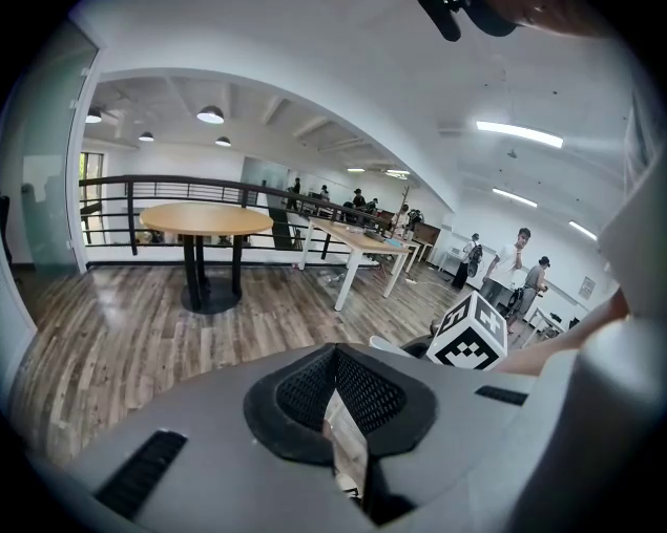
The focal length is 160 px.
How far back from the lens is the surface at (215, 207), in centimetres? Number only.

119.6

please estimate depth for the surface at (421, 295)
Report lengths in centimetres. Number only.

267.6

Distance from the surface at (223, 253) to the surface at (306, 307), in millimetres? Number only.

1306

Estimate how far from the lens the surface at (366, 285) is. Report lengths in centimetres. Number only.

238.9

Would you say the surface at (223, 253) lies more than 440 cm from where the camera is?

no

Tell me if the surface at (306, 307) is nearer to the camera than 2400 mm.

yes

